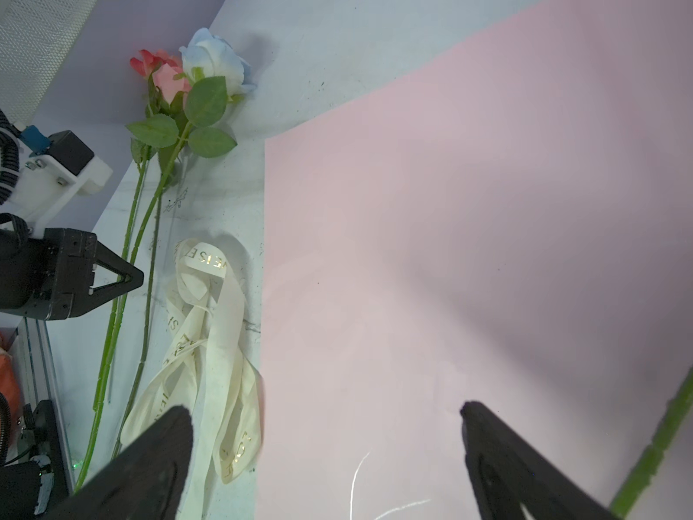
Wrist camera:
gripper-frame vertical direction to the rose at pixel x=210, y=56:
up
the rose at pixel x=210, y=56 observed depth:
0.325 m
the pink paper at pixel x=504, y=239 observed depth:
0.176 m
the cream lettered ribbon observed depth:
0.227 m
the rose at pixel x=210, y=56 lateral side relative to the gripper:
left
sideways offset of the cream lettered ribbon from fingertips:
left 0.071 m
